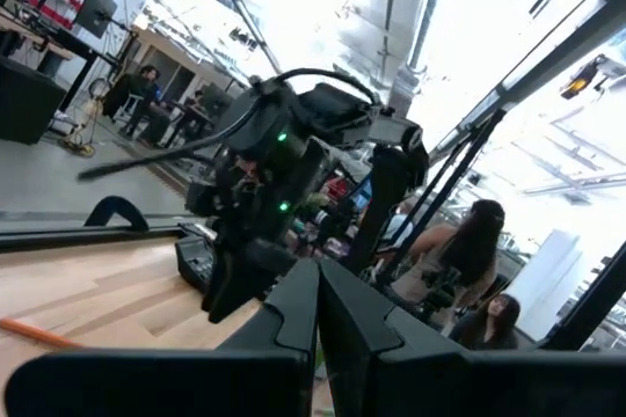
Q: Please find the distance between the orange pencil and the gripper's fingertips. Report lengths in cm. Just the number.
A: 36.2
